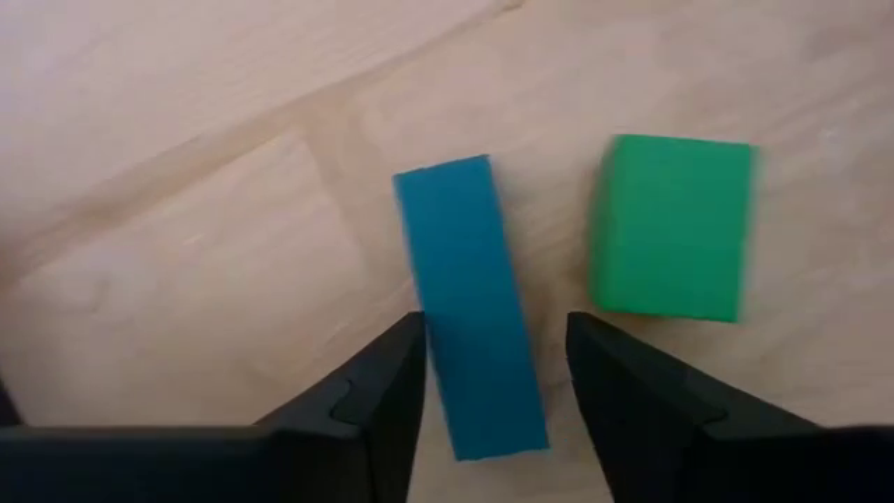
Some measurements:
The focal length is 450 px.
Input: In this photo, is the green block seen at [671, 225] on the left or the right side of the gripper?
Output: right
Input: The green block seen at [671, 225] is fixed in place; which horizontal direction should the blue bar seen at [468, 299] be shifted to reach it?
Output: right
